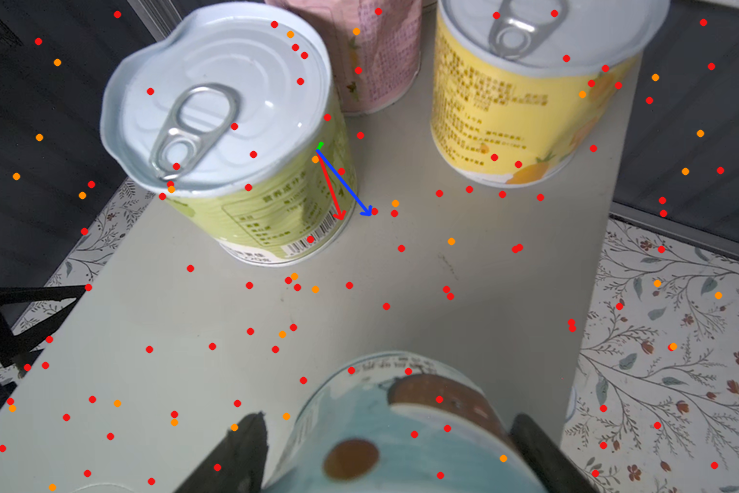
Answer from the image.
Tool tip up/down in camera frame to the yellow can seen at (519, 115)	up
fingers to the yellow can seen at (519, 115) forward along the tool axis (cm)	6.2
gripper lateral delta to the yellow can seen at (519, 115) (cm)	4.9 to the right
